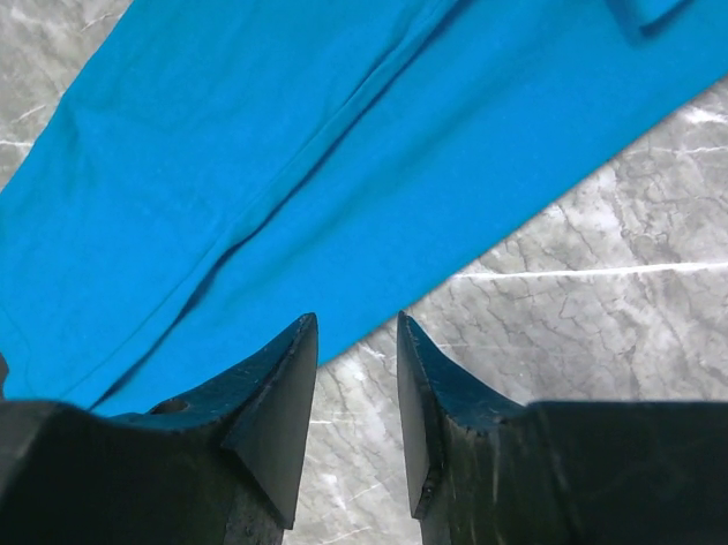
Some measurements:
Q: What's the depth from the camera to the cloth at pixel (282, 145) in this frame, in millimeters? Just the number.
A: 220
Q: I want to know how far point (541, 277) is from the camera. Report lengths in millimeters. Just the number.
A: 198
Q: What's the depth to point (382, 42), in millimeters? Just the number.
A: 196
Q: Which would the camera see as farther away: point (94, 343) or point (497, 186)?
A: point (94, 343)
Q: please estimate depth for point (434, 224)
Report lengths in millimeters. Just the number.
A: 206
